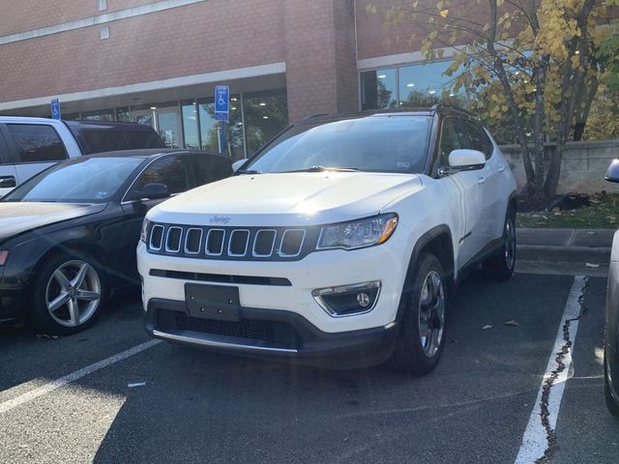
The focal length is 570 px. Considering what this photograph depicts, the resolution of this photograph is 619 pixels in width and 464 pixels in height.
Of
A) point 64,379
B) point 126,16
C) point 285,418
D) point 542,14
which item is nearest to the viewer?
point 285,418

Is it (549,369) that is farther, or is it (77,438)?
(549,369)

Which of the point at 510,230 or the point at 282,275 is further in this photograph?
the point at 510,230

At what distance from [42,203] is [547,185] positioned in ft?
25.6

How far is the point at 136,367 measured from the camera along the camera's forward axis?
13.1 ft

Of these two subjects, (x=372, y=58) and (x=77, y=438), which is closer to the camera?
(x=77, y=438)

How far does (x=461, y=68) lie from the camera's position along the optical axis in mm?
11477

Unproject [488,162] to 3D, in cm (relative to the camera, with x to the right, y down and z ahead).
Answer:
(174, -67, 551)

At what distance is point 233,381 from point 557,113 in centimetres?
812

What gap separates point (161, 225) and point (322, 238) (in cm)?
110

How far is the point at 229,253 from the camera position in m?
3.19

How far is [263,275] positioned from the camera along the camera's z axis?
121 inches

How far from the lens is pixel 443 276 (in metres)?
3.90

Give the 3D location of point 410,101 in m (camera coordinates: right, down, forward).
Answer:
(2.24, -2.88, 12.57)

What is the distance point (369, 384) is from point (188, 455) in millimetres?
1231

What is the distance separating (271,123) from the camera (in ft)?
49.2

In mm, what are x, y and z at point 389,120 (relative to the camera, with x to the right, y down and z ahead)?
(649, -908, 4621)

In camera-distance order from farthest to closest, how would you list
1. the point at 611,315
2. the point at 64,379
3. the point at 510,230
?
1. the point at 510,230
2. the point at 64,379
3. the point at 611,315

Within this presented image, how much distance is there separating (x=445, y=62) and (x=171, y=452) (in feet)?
36.0

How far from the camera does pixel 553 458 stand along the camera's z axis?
106 inches

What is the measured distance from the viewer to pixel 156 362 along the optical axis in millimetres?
4062

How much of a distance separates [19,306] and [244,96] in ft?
39.1

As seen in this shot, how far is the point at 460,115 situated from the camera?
5301 millimetres
